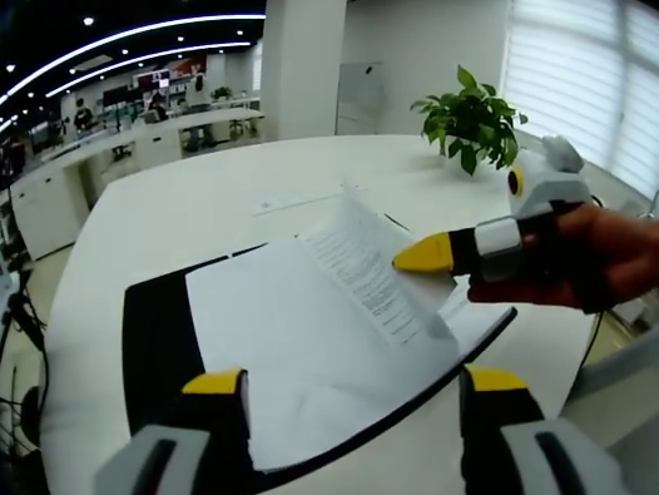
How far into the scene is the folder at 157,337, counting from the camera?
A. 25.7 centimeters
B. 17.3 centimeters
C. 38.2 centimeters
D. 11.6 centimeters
A. 25.7 centimeters
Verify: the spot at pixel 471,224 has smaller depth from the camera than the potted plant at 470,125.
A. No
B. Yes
B. Yes
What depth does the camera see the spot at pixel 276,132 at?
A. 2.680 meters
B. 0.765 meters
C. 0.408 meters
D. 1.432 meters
A. 2.680 meters
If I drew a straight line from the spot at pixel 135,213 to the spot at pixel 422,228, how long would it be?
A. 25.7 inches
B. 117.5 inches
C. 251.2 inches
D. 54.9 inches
A. 25.7 inches
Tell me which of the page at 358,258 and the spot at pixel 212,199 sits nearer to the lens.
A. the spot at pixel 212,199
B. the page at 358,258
B. the page at 358,258
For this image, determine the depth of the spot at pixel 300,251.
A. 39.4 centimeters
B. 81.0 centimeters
A. 39.4 centimeters
